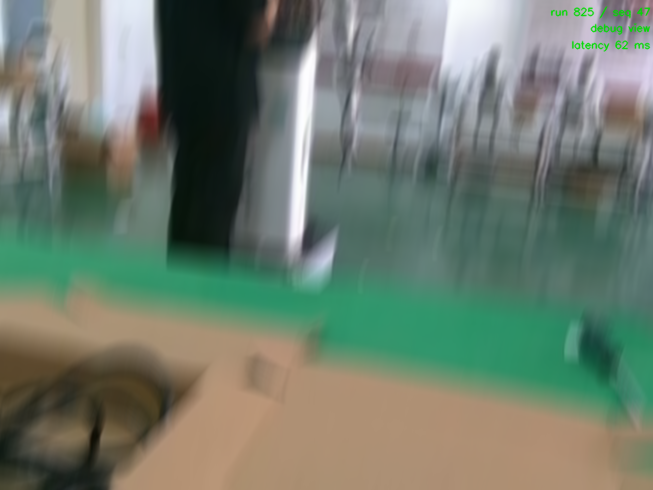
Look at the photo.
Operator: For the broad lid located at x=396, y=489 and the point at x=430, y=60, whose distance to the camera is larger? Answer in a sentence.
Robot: In this photo, of the broad lid located at x=396, y=489 and the point at x=430, y=60, the more distant one is the point at x=430, y=60.
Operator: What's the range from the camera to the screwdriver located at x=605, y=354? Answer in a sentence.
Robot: The screwdriver located at x=605, y=354 lies at roughly 61 centimetres from the camera.
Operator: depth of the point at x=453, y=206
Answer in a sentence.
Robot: The camera depth at the point at x=453, y=206 is 508 centimetres.
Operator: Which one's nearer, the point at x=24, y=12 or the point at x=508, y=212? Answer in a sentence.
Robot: Between the point at x=24, y=12 and the point at x=508, y=212, the lens is nearest to the point at x=508, y=212.
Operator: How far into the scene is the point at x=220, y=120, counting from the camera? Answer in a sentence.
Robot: The point at x=220, y=120 is at a depth of 224 centimetres.
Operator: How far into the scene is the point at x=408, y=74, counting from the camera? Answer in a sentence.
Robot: From the lens, the point at x=408, y=74 is about 650 centimetres away.
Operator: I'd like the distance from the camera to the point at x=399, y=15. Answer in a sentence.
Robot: The point at x=399, y=15 is at a depth of 641 centimetres.
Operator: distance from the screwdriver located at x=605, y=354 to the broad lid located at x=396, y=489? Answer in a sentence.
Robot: In the real scene, the screwdriver located at x=605, y=354 and the broad lid located at x=396, y=489 are separated by 38 centimetres, point to point.
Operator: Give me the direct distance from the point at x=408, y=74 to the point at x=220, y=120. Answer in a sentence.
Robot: The Euclidean distance from the point at x=408, y=74 to the point at x=220, y=120 measures 467 centimetres.
